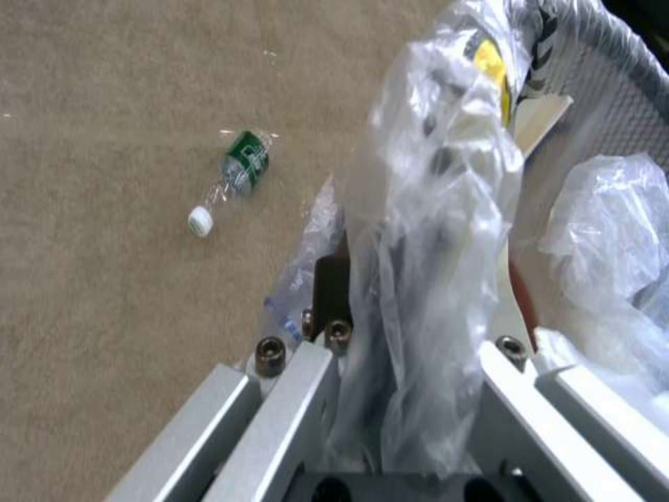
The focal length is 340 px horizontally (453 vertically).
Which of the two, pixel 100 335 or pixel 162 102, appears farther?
pixel 162 102

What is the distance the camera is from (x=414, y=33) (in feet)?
3.062

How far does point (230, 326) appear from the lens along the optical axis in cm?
47.6

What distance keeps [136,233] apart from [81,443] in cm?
19.8

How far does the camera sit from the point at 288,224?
1.829 ft

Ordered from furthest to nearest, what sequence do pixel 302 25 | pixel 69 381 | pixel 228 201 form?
pixel 302 25 → pixel 228 201 → pixel 69 381

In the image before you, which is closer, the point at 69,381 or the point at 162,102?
the point at 69,381

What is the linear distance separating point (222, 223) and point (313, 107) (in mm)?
265

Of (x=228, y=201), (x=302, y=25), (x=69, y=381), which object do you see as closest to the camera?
(x=69, y=381)

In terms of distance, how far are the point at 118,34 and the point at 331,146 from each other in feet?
1.224

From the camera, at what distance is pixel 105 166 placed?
0.470 meters

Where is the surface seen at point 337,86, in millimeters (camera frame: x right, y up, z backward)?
(9, 259, -720)

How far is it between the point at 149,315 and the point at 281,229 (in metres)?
0.210

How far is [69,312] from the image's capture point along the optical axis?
1.316 feet

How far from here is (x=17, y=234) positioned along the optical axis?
1.337 feet

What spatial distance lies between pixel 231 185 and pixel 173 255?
119 mm

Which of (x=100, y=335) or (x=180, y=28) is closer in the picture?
(x=100, y=335)

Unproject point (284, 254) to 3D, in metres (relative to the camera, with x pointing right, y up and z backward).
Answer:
(-0.077, -0.006, -0.541)

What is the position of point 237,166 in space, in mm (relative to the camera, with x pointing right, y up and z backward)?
(-149, 97, -531)

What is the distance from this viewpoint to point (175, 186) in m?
0.501

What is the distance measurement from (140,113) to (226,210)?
0.168 m

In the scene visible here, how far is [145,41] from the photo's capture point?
55.7 centimetres

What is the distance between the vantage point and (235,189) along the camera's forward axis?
0.533 metres
